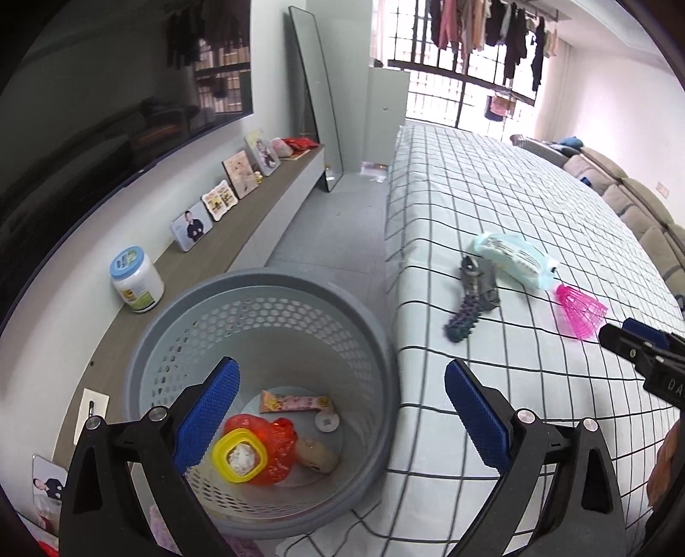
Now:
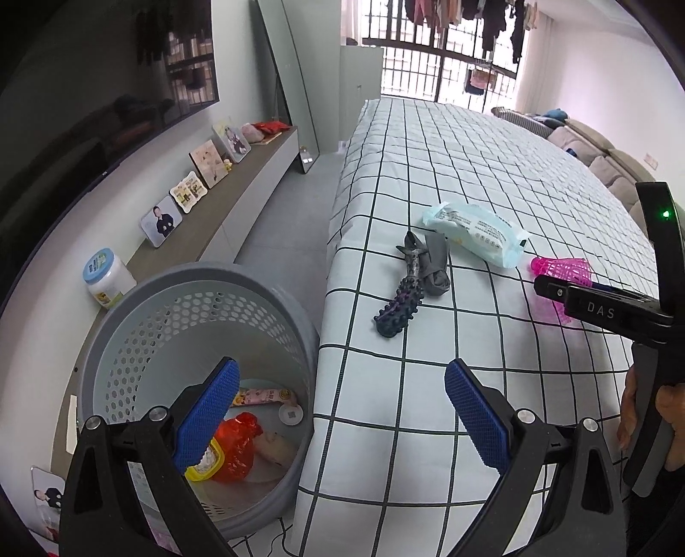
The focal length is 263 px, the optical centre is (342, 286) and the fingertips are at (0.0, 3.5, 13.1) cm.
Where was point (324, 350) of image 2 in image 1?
[407, 351]
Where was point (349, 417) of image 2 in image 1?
[433, 406]
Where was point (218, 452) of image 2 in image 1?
[260, 454]
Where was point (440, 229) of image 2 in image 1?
[487, 255]
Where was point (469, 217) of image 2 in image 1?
[512, 246]
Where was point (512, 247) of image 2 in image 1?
[545, 273]
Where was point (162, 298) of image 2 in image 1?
[219, 301]
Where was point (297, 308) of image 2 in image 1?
[369, 316]
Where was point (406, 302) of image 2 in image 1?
[471, 314]
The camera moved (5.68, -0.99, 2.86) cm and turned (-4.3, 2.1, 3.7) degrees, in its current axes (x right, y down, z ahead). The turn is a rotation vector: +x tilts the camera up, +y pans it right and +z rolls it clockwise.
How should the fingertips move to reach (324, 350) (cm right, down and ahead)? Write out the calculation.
Same point in image 1: (407, 351)
Lens distortion: small
With the camera's turn undone = (407, 351) rotated by (4.3, -2.1, -3.7) degrees = (399, 326)
Disparity in x = 399 − 324 = 75 px
Pixels from centre = 399 − 342 = 57 px
Depth = (focal length × move right − pixels from centre × move ahead) ÷ disparity = (263 × 5.68 − 57 × 2.86) ÷ 75 = (1493.84 − 163.02) ÷ 75 = 1330.82 ÷ 75 = 17.7 cm
Right of the camera = (x − centre x) × depth ÷ focal length = (324 − 342) × 17.7 ÷ 263 = -1.2 cm
Down from the camera = (y − centre y) × depth ÷ focal length = (350 − 286) × 17.7 ÷ 263 = 4.3 cm
From the fingertips = (right, down, depth) − fingertips = (-1.2, 4.3, 17.7) − (0.0, 3.5, 13.1) = (-1.2, 0.8, 4.6) cm
Would closing now pinch that exact spot? no
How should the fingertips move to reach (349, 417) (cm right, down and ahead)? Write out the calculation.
Same point in image 1: (433, 406)
Lens distortion: too large to triangulate
Depth ≈ 13.9 cm
Right of the camera ≈ 0.4 cm
Down from the camera ≈ 7.6 cm
From the fingertips = (right, down, depth) − fingertips = (0.4, 7.6, 13.9) − (0.0, 3.5, 13.1) = (0.4, 4.1, 0.8) cm
Would closing now pinch that exact spot? no
